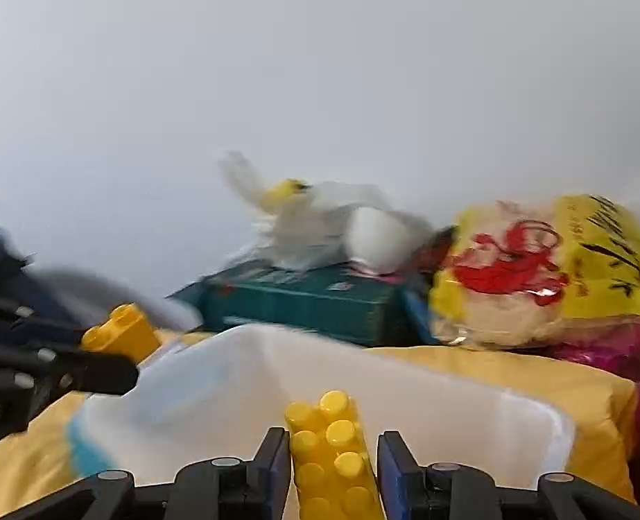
The distance from the camera to point (419, 360) is 52.5 cm.
Point (360, 56) and point (301, 395) sit about 51.4 cm from each other.
The distance of point (19, 77) from point (98, 236) is about 43.9 cm.
In the comparison between point (312, 507) and point (360, 56), the closer to the camera is point (312, 507).
The distance between the lens and point (19, 77) is 99.0 cm.
